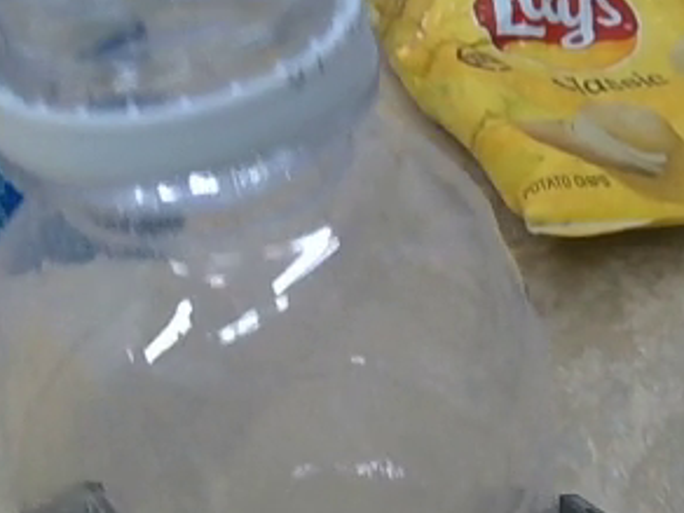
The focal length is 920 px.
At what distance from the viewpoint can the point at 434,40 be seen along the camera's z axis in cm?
40.2

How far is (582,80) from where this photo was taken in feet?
1.28

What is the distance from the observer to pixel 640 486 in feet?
0.85

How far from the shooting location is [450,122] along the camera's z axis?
1.215 ft

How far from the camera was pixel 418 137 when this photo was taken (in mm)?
409

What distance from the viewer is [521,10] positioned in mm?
414

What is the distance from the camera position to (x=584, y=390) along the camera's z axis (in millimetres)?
290

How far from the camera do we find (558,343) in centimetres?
30.7

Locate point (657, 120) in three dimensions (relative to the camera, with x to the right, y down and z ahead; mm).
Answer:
(128, -55, 375)

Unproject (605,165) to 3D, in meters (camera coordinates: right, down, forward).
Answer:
(0.094, -0.032, 0.328)

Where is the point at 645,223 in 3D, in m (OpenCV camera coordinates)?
(0.103, -0.011, 0.308)

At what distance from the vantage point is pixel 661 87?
1.290ft
